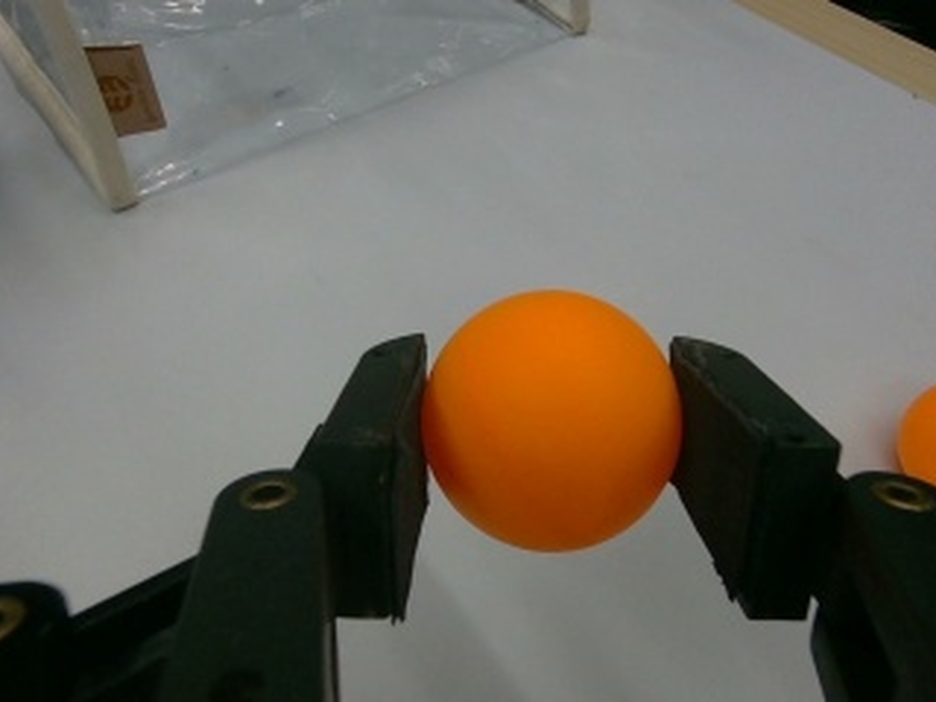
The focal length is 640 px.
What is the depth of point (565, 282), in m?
0.234
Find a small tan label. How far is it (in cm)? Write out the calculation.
Position in the image: (121, 65)
Edge pixels: (113, 48), (140, 128)
Apparent size = √((140 − 113)² + (128 − 48)²) = 84 px
True size ≈ 2.8 cm
Depth = focal length × true size ÷ apparent size = 640 × 2.8 ÷ 84 = 21.3 cm
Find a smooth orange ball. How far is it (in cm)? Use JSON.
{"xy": [551, 416], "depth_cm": 7.6}
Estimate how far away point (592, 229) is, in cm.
25.1
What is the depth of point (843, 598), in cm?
6.9
